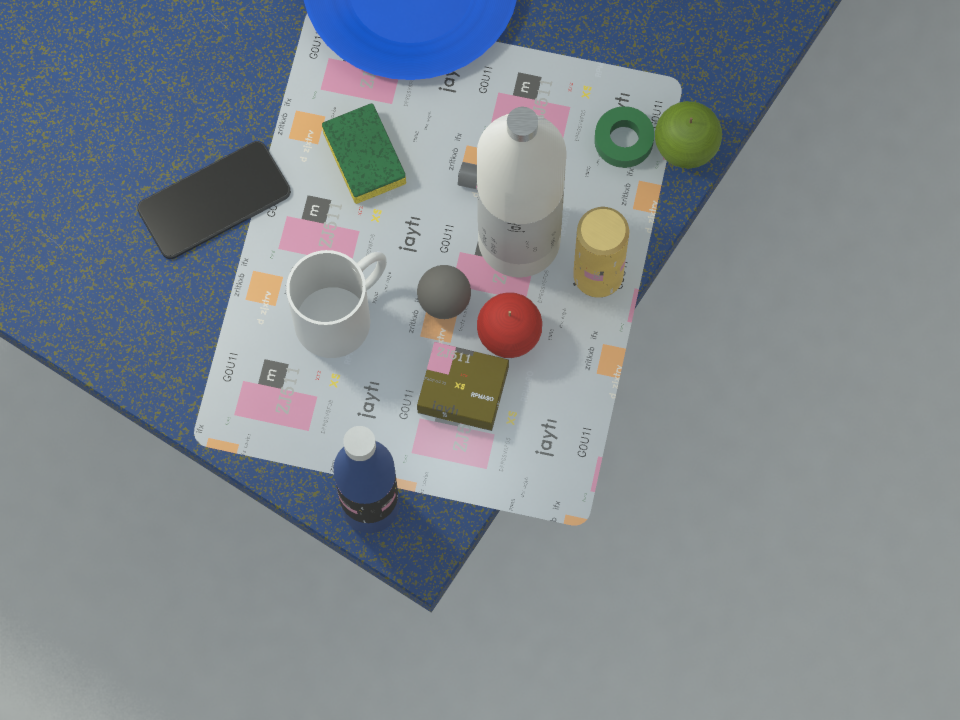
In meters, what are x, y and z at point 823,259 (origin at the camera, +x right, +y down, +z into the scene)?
(0.471, -0.138, 3.528)

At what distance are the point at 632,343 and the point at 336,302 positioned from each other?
85.5 centimetres

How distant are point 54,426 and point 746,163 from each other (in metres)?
1.016

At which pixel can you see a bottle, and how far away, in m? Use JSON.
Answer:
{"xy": [366, 482], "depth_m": 2.490}

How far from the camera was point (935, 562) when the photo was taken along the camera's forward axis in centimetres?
339.3

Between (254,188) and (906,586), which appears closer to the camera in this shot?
(254,188)

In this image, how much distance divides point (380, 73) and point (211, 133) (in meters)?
0.194

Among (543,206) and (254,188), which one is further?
(254,188)

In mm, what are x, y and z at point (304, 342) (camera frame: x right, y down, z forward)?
(-183, -18, 2686)

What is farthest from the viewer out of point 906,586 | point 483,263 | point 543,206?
point 906,586

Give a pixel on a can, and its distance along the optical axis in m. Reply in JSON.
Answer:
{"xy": [600, 251], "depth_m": 2.595}

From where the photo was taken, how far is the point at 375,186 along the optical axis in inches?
107.66

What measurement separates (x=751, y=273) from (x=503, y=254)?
3.012 ft

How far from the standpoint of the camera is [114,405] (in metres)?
2.691

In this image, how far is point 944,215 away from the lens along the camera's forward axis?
11.639 feet

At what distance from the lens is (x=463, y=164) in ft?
8.999

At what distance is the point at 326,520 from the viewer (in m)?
2.646

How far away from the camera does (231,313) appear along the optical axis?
2.717 m

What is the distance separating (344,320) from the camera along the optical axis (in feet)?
8.537
